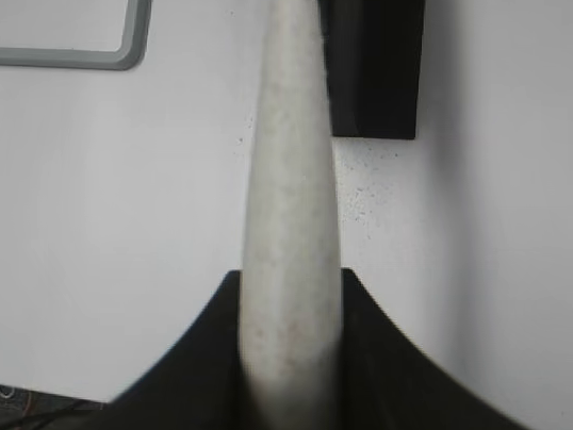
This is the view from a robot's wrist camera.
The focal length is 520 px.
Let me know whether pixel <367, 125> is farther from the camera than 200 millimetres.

yes

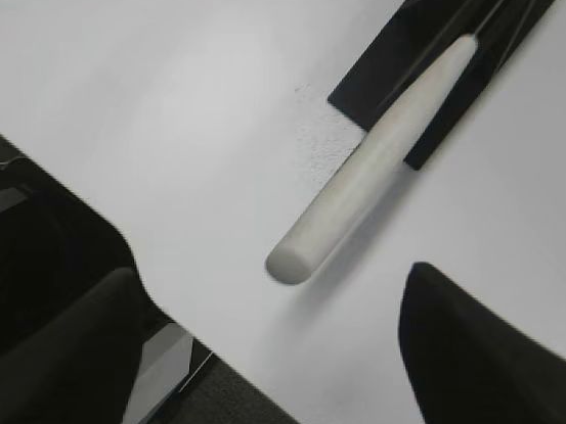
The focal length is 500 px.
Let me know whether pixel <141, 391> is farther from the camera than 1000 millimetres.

no

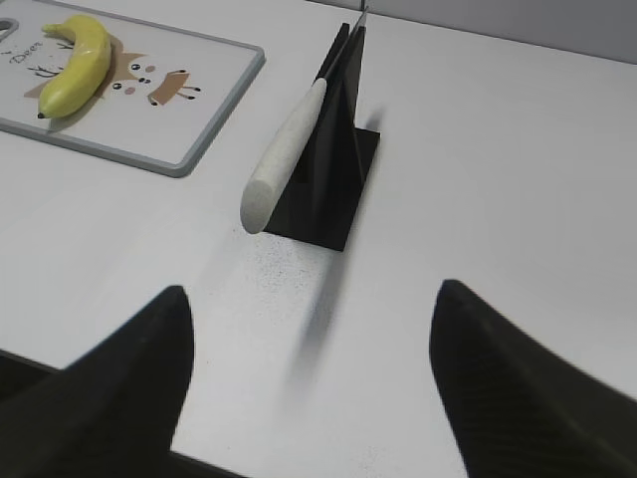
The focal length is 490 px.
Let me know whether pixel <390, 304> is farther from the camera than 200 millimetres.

yes

